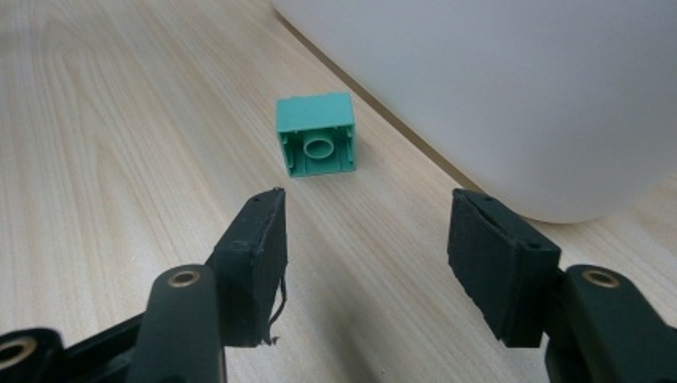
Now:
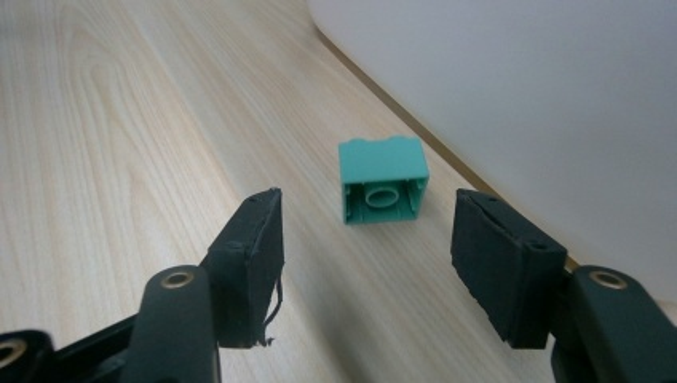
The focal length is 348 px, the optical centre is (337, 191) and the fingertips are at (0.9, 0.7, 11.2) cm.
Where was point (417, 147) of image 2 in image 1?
[346, 99]
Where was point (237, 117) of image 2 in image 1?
[198, 90]
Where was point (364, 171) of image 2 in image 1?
[298, 121]
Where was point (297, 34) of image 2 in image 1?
[257, 15]
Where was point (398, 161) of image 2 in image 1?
[329, 112]
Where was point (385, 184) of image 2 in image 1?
[318, 133]
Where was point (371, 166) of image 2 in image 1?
[304, 117]
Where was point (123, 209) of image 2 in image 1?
[90, 174]
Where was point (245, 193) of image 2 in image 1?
[201, 155]
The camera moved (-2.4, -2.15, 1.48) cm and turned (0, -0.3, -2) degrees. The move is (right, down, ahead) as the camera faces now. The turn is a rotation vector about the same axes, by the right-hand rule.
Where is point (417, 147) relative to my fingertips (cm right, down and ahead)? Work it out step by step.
Match in image 1: (346, 99)
Lens distortion: small
With the camera's turn undone = (346, 99) rotated by (0, 0.3, 2) degrees = (351, 99)
Disparity in x = 351 - 417 = -66 px
Pixels from centre = 351 - 337 = 14 px
Depth = (focal length × move right - pixels from centre × move ahead) / disparity = (348 × (-2.4) - 14 × 1.48) / (-66) = (-835.2 - 20.72) / (-66) = -855.92 / (-66) = 13.0 cm
Right of the camera = (x - centre x) × depth / focal length = (417 - 337) × 13.0 / 348 = 3.0 cm
Down from the camera = (y - centre y) × depth / focal length = (147 - 191) × 13.0 / 348 = -1.6 cm
From the fingertips = (right, down, depth) - fingertips = (3.0, -1.6, 13.0) - (0.9, 0.7, 11.2) = (2.1, -2.3, 1.8) cm
Between the fingers? no
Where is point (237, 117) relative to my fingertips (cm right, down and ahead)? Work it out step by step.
Match in image 1: (198, 90)
Lens distortion: small
With the camera's turn undone = (198, 90) rotated by (0, 0.3, 2) degrees = (204, 85)
Disparity in x = 204 - 237 = -33 px
Pixels from centre = 204 - 337 = -133 px
Depth = (focal length × move right - pixels from centre × move ahead) / disparity = (348 × (-2.4) - (-133) × 1.48) / (-33) = (-835.2 - (-196.84)) / (-33) = -638.36 / (-33) = 19.3 cm
Right of the camera = (x - centre x) × depth / focal length = (237 - 337) × 19.3 / 348 = -5.5 cm
Down from the camera = (y - centre y) × depth / focal length = (117 - 191) × 19.3 / 348 = -4.1 cm
From the fingertips = (right, down, depth) - fingertips = (-5.5, -4.1, 19.3) - (0.9, 0.7, 11.2) = (-6.4, -4.8, 8.1) cm
Between the fingers? no
